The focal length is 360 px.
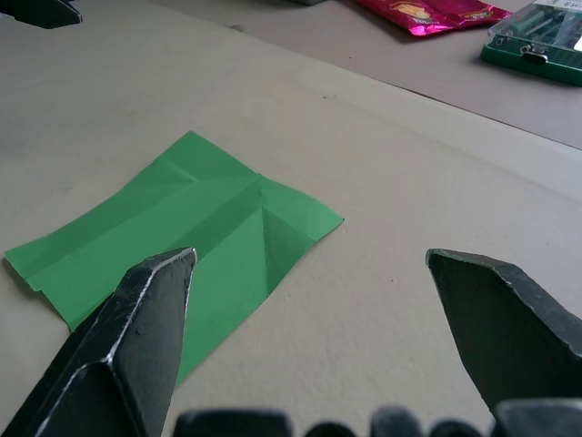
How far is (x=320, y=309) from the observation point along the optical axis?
17.3cm

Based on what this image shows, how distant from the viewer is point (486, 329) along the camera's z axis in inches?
2.97

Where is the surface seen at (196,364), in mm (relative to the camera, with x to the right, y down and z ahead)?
(-41, 64, 154)

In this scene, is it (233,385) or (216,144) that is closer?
(233,385)

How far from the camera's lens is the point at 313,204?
0.219m

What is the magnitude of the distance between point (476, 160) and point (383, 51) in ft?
0.619

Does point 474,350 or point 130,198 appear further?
point 130,198

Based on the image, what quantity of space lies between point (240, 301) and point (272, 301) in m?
0.016

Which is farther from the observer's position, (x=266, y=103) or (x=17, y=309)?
(x=266, y=103)

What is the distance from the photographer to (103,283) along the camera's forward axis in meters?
0.186

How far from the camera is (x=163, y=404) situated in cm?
7.4

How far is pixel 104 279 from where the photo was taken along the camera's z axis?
18.7 centimetres

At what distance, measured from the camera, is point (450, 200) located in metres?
0.216

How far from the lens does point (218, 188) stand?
0.234 m

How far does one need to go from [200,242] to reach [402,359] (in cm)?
12.0

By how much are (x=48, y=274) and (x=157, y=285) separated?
0.524 feet

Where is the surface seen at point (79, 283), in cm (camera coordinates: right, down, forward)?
(-11.2, 3.5, 18.8)
